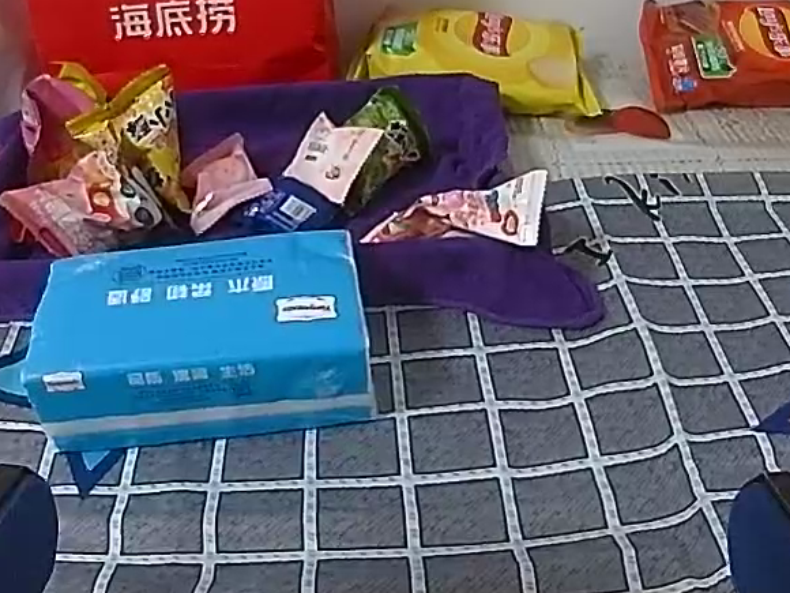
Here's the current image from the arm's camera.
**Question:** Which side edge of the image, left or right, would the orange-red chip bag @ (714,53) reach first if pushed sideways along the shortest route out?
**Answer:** Right.

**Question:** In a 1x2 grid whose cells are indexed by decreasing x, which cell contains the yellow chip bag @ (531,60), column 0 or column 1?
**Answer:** Column 0.

